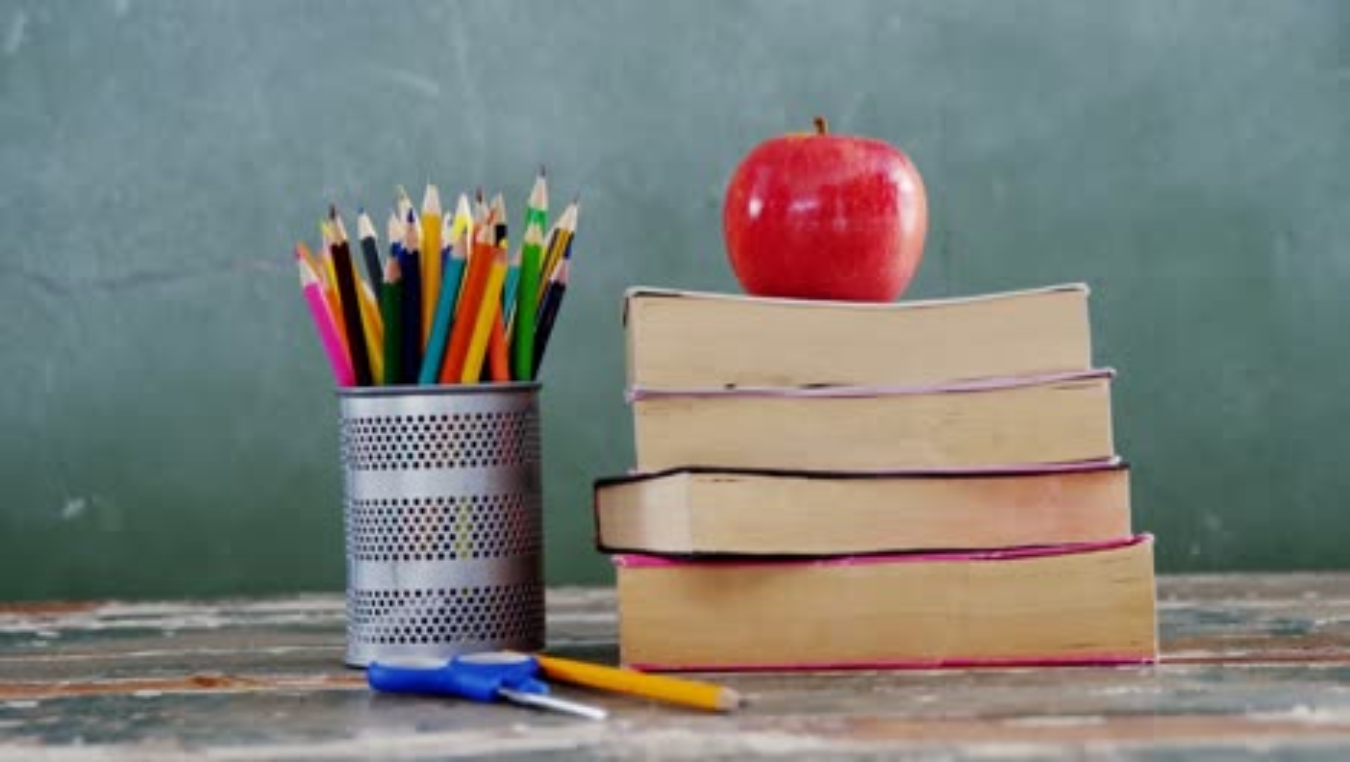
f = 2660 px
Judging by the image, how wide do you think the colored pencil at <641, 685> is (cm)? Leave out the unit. 0.7
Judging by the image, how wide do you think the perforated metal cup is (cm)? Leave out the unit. 7.4
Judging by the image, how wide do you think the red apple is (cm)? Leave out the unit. 7.8
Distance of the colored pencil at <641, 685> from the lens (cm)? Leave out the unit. 90.9
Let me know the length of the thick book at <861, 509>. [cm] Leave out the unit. 19.0
